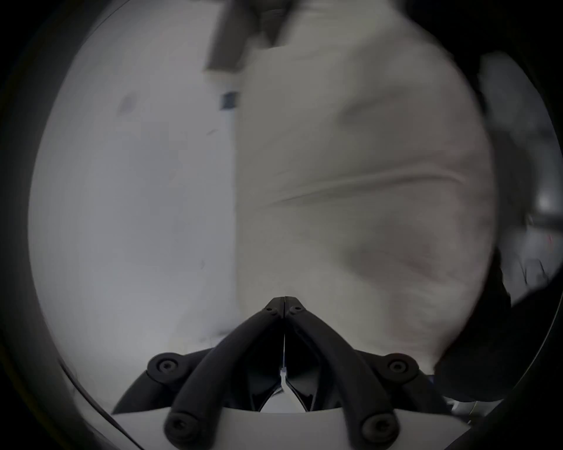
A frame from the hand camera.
**Question:** Who's closer to the camera, the spot at x=188, y=301 or the spot at x=367, y=291?
**Answer:** spot at x=367, y=291

**Question:** In this image, which is closer: the spot at x=187, y=200 or the spot at x=389, y=215?
**Answer:** spot at x=389, y=215

**Question:** Say the depth of the spot at x=185, y=292. Measure in mm. A rough figure will do. Digits only.
**Answer:** 1016

**Question:** Let me know the depth of the spot at x=154, y=315. Measure in mm. A rough figure will do. Digits only.
**Answer:** 918

**Question:** depth of the spot at x=227, y=309
Measure in mm. A rough figure will do. Digits only.
**Answer:** 1160

